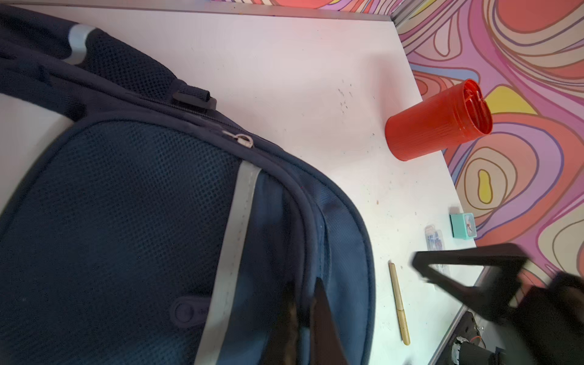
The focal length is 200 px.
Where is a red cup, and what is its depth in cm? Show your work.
Position in the image: (447, 120)
Edges: (426, 99), (447, 147)
Span in the image = √((447 − 426)² + (147 − 99)²) = 52 px
Physical span ≈ 9.6 cm
Distance = focal length × physical span / span in the image = 200 × 9.6 / 52 = 36.9 cm
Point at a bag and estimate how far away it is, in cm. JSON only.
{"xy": [185, 248], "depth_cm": 10.5}
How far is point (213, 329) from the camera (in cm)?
9.1
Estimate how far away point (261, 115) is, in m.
0.332
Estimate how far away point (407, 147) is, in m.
0.444
